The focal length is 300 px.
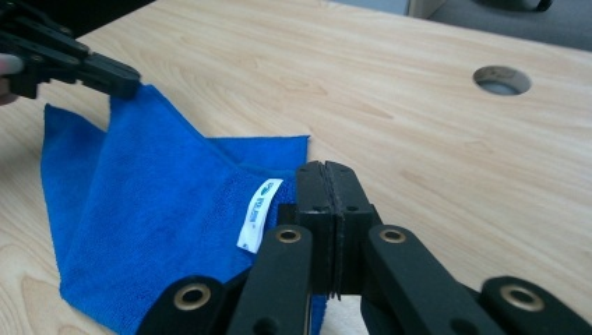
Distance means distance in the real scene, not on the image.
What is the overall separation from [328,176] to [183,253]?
0.482 feet

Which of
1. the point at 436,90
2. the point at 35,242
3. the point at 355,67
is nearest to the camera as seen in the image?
the point at 35,242

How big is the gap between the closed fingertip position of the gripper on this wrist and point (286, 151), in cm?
15.2

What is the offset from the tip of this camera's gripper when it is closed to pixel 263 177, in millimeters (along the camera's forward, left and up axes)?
(130, 34, -2)

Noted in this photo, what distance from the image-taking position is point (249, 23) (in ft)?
1.432

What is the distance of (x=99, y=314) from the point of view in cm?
18.9

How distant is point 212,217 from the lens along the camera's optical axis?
22.7 cm

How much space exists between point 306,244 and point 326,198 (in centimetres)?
2.4

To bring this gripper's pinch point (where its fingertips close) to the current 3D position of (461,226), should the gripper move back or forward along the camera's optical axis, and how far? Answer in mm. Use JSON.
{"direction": "forward", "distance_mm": 90}

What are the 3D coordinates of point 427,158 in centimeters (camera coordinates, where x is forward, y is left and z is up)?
(24.3, -10.6, 0.7)

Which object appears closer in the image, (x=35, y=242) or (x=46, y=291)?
(x=46, y=291)

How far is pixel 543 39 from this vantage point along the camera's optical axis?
1308 mm

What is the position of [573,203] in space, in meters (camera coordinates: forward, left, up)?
(0.204, -0.188, -0.024)

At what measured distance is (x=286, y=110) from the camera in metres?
0.299

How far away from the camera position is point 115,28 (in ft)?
1.570

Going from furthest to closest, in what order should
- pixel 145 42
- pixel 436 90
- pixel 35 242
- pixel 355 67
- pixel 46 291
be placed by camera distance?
pixel 145 42 > pixel 355 67 > pixel 436 90 > pixel 35 242 > pixel 46 291

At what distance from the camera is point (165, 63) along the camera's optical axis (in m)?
0.389

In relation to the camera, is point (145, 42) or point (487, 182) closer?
point (487, 182)

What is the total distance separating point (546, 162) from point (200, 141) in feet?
0.907

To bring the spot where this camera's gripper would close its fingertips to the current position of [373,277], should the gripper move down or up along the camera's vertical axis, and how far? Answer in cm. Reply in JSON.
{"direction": "down", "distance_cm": 1.9}

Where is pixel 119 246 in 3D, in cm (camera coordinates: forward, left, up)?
(22.0, 12.8, -5.8)

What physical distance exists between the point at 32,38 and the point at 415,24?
1.293 ft

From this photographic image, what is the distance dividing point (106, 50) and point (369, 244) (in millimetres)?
499

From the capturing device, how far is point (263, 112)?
30.3cm

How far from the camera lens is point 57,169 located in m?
0.278

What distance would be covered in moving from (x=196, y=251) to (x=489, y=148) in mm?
238

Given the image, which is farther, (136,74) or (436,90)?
(436,90)
